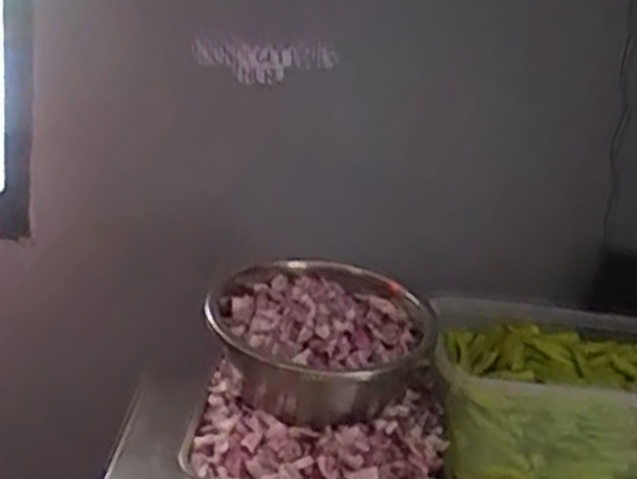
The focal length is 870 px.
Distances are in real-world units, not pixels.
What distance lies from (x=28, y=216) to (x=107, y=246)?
0.410ft

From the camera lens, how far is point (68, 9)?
124.5 cm

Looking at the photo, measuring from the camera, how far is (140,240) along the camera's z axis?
4.450 feet

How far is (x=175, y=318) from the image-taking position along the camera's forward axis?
4.465ft

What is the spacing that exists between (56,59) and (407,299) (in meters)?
0.642

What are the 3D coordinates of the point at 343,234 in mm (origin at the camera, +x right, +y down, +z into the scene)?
(47, -9, 1630)

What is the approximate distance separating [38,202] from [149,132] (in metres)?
0.200

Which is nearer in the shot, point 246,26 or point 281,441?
point 281,441

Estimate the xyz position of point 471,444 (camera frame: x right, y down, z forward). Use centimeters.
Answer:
(17.2, 23.0, 96.3)

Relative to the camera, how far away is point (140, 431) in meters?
1.034

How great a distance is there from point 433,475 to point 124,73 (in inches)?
29.36

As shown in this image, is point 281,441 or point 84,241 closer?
point 281,441

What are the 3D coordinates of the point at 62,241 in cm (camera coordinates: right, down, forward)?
(-39.2, 0.3, 133.5)

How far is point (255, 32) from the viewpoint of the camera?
3.977 feet

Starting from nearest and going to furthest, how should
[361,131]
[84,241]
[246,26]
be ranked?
[246,26]
[84,241]
[361,131]

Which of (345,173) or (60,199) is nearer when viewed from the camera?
(60,199)

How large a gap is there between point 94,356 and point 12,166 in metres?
0.316

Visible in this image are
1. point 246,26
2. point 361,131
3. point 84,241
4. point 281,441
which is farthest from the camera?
point 361,131

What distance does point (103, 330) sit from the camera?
4.473 feet

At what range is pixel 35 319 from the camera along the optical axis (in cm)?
135.6

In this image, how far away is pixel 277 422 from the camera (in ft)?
2.922

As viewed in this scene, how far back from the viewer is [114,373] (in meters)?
1.366

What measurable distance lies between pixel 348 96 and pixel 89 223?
48.4cm
